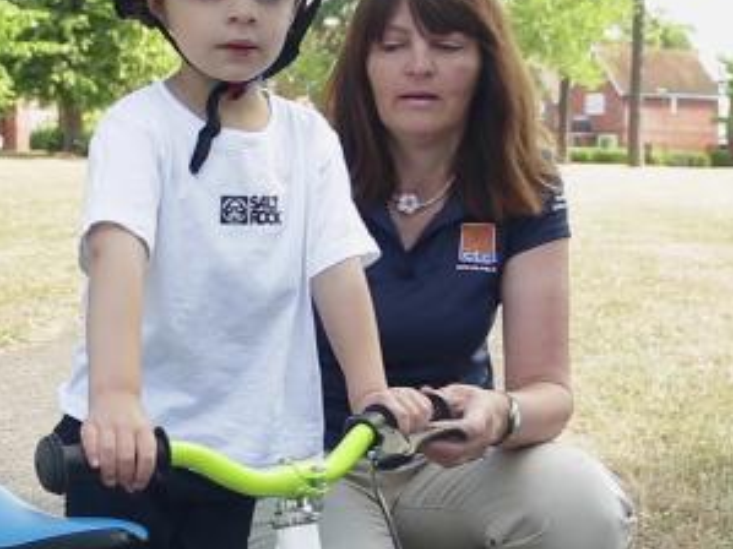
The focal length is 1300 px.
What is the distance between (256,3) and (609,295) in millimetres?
8822

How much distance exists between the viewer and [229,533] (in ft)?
7.93

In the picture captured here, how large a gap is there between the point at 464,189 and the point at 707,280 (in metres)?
9.30

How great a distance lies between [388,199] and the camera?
3.18 metres

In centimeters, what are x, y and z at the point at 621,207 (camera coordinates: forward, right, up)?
(2351, 444, 118)

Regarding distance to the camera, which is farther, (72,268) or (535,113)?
(72,268)

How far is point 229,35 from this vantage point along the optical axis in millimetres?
2159

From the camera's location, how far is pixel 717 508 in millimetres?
4610

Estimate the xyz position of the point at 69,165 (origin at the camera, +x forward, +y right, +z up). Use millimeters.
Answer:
(36785, -8493, 3141)

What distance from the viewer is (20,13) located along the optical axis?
28.7 metres

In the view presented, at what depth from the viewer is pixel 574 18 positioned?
170ft

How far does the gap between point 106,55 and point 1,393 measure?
1322 inches

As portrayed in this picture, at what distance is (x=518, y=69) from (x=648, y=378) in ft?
13.9

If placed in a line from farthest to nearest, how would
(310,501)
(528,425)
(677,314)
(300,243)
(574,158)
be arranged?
1. (574,158)
2. (677,314)
3. (528,425)
4. (300,243)
5. (310,501)

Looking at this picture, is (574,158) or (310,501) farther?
(574,158)

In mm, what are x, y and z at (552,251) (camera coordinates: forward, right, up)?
(3084, 428, 53)

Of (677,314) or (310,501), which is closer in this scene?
(310,501)

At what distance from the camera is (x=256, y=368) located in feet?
7.46

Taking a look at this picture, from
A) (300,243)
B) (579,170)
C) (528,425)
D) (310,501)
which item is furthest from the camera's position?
(579,170)

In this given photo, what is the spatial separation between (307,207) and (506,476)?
921 millimetres

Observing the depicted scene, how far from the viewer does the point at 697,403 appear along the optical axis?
6471 millimetres

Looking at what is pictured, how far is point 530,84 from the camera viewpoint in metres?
3.14

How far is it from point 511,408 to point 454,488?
48 cm
